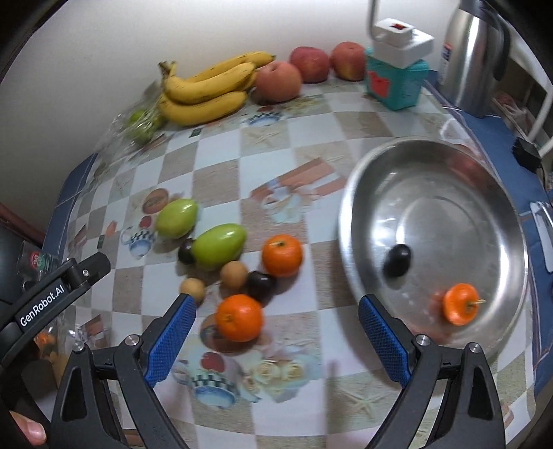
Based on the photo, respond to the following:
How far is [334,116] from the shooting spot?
9.84 inches

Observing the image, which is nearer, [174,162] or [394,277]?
[394,277]

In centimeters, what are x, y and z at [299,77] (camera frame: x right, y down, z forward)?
(3.6, -24.1, 25.2)

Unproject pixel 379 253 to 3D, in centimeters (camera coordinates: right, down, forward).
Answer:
(9.5, 1.5, 17.6)

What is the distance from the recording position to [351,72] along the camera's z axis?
265 millimetres

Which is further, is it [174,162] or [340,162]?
[174,162]

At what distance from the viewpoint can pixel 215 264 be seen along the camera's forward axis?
18.3cm

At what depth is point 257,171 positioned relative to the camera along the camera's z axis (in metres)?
0.24

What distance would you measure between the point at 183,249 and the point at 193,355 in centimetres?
10.8

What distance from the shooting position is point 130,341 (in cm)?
6.4

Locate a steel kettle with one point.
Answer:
[473,55]

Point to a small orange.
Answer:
(459, 304)

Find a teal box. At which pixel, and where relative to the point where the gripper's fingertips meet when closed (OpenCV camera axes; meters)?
(395, 81), offset (0.162, -0.247, 0.064)

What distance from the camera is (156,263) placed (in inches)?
8.88

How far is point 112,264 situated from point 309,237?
27.9 centimetres

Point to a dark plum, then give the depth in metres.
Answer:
[397,259], 0.152 metres

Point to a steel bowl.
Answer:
(490, 193)

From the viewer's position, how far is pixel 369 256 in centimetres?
17.4

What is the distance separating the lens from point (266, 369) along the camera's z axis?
0.523 feet

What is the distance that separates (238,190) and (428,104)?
34.8 centimetres

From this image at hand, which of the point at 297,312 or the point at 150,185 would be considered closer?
the point at 297,312

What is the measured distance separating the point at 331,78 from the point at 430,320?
40.1cm
